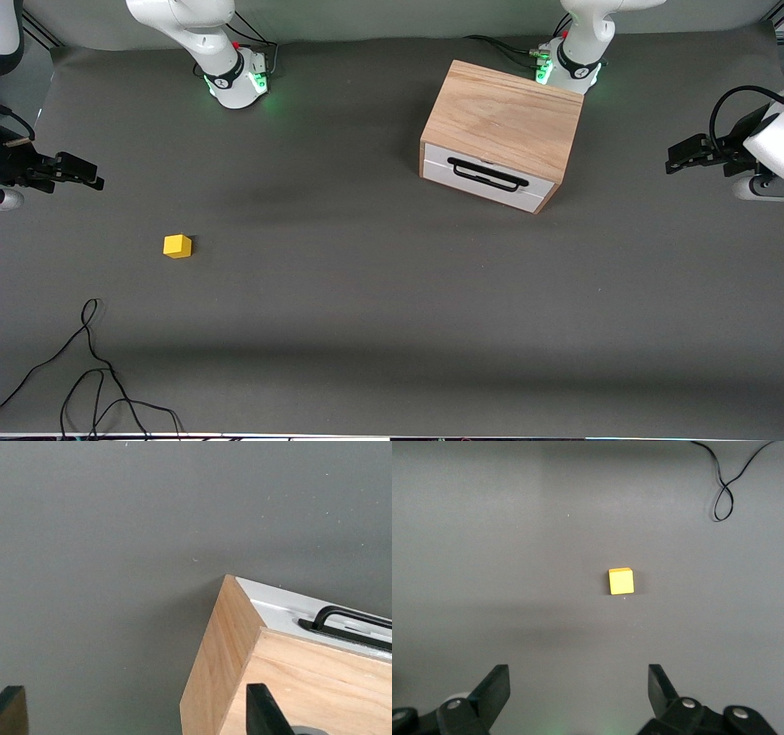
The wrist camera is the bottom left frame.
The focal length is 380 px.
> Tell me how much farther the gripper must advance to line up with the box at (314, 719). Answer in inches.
Still 10.1 inches.
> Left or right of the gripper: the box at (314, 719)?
Easy: right.
